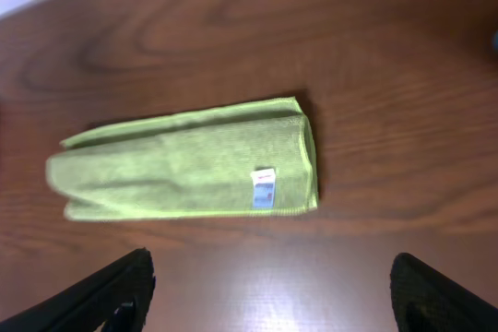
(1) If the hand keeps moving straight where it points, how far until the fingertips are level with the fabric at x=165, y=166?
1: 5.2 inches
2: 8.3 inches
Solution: 2
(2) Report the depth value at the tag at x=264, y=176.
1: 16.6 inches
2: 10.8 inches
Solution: 2
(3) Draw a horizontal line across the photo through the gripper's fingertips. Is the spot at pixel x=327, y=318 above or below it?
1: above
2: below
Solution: 2
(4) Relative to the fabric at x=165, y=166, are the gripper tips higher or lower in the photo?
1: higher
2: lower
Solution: 2
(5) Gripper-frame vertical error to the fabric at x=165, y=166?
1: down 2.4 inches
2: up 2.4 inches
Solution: 1
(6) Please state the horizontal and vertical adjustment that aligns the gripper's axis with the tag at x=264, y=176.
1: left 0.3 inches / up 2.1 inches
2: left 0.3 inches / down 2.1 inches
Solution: 2
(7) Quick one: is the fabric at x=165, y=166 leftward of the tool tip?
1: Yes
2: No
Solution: 1
